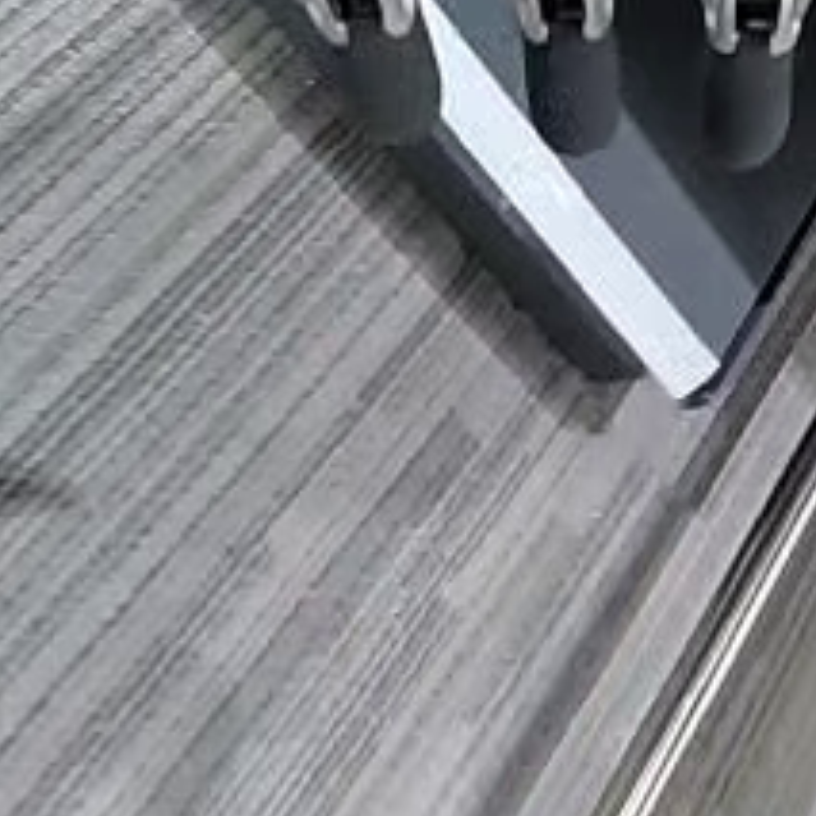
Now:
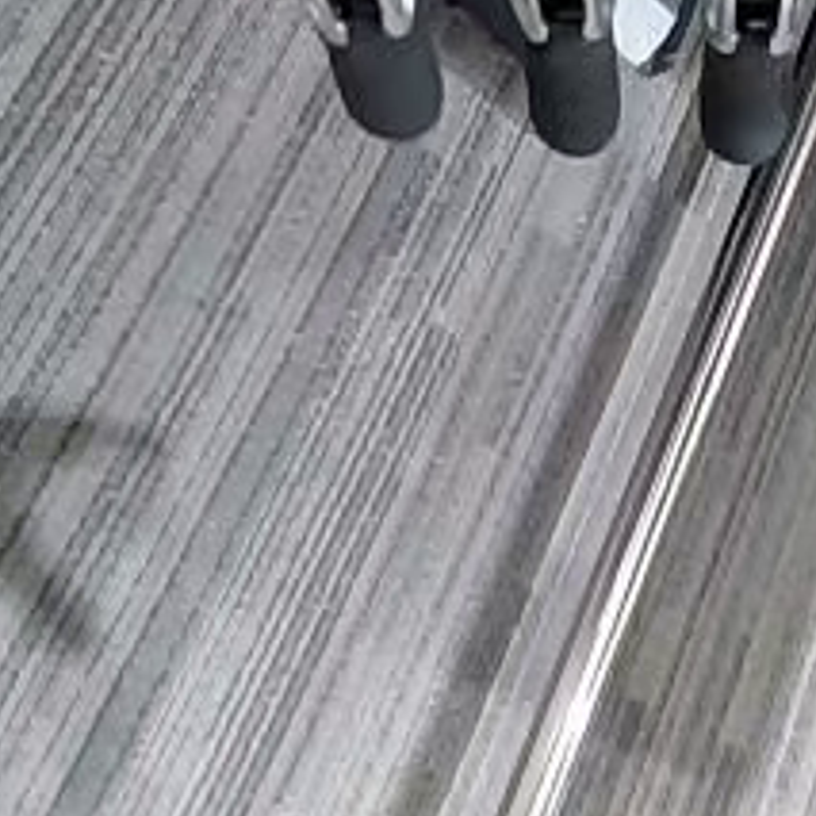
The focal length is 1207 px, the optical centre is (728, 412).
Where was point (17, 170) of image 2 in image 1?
[97, 408]
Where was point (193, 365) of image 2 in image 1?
[207, 608]
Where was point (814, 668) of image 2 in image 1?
out of view
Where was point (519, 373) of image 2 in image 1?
[511, 654]
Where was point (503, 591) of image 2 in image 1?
out of view
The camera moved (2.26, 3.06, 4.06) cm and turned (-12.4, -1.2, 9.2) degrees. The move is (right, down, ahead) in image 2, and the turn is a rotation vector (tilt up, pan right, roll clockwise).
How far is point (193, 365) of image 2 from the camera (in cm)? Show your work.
Same point in image 1: (207, 608)
Lens distortion: small
With the camera's turn undone = (207, 608) rotated by (12.4, 1.2, -9.2) degrees = (262, 422)
Disparity in x = 262 - 193 = 69 px
Pixels from centre = 262 - 728 = -466 px
Depth = (focal length × move right - pixels from centre × move ahead) / disparity = (1207 × 2.26 - (-466) × 4.06) / 69 = (2727.82 - (-1891.96)) / 69 = 4619.78 / 69 = 67.0 cm
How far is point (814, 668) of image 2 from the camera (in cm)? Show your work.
Same point in image 1: out of view, so can't triangulate
Estimated depth ≈ 99.6 cm
